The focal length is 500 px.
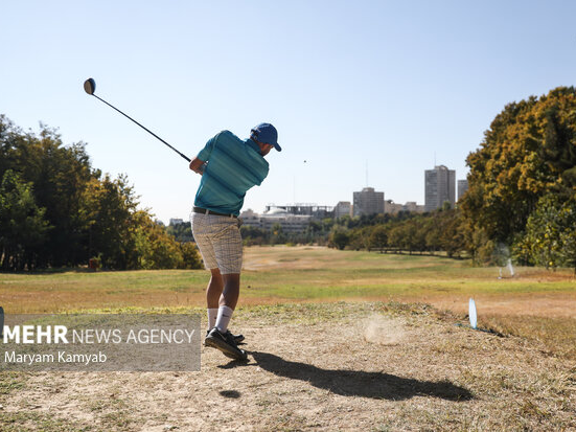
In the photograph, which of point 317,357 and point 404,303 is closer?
point 317,357

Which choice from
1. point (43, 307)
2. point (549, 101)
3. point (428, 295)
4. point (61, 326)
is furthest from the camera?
point (549, 101)

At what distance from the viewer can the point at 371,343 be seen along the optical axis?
6.28m

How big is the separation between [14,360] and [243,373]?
2540mm

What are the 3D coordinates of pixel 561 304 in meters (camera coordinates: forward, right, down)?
(14.45, 7.88, 2.56)

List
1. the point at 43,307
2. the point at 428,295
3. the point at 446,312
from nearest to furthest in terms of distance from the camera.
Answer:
the point at 446,312 < the point at 43,307 < the point at 428,295

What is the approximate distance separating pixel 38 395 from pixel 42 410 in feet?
1.34

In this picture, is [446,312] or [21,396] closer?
[21,396]

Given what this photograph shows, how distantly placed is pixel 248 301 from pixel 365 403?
990 cm

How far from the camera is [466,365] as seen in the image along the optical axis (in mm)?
5244

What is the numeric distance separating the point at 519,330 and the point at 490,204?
1591 inches

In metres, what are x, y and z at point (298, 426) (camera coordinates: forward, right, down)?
(3.57, 0.07, 1.49)

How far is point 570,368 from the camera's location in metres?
5.30

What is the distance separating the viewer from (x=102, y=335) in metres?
6.65

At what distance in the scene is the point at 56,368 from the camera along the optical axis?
5128 millimetres

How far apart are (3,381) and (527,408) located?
14.9 ft

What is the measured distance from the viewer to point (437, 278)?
104ft

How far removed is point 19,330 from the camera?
22.6 ft

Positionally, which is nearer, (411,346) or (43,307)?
(411,346)

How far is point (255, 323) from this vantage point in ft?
25.9

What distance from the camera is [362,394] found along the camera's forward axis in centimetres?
425

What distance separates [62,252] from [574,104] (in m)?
38.7

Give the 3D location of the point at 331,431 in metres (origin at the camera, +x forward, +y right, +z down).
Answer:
(3.48, 0.30, 1.49)
